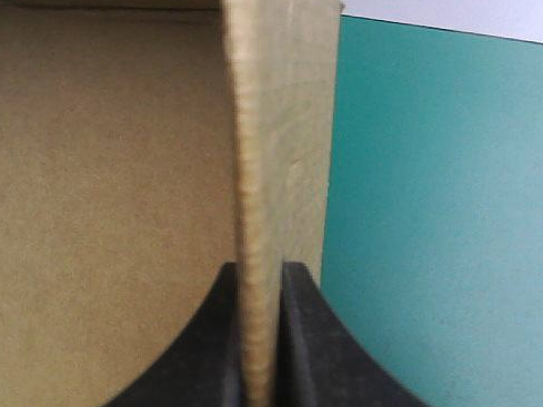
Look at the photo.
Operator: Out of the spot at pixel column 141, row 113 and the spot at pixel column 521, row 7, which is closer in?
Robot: spot at pixel column 141, row 113
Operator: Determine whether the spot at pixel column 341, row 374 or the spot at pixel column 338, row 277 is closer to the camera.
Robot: spot at pixel column 341, row 374
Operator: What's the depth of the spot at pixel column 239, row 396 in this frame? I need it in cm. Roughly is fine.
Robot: 8
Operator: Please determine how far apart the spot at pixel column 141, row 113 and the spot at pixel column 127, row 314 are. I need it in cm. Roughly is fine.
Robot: 7
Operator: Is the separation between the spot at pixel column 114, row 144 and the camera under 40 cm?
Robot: yes
